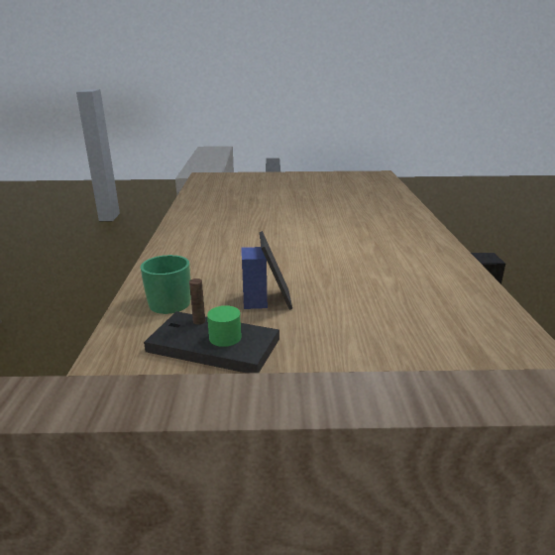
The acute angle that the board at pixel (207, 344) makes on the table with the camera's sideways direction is 19°.
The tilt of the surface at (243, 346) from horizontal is 1°.
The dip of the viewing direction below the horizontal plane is 26°.
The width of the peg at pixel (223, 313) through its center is 4.7cm.
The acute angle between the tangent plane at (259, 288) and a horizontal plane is 90°.
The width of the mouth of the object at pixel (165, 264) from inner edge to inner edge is 7.2cm.
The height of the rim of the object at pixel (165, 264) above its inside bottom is 7.3cm.
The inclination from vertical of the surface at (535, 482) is 0°.
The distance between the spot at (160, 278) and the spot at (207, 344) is 15.3cm.
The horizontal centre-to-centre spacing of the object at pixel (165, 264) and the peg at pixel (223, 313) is 17.7cm.
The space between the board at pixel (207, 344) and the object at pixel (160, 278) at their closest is 2.5cm.
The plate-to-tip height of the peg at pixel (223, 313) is 4.1cm.
